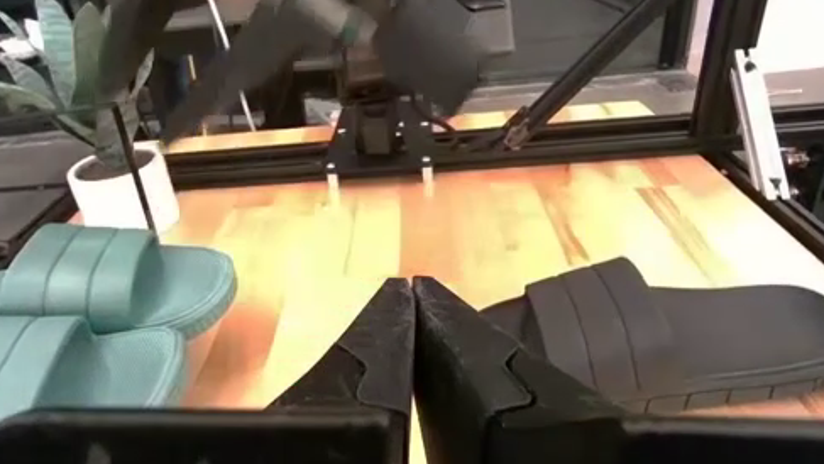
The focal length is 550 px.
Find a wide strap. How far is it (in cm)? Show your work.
Location: (604, 329)
Edge pixels: (583, 268), (627, 395)
Span in the image = √((627 - 583)² + (395 - 268)²) = 134 px
True span ≈ 8.0 cm
Distance from the camera = focal length · true span / span in the image = 550 · 8.0 / 134 = 32.8 cm
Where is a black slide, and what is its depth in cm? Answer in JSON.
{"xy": [677, 349], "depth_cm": 29.5}
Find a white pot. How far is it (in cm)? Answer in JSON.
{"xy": [109, 204], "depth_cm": 54.9}
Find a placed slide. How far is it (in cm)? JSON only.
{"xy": [97, 273], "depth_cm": 33.1}
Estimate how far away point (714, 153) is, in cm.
59.8
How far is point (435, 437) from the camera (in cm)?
8.7
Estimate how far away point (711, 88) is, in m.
0.574
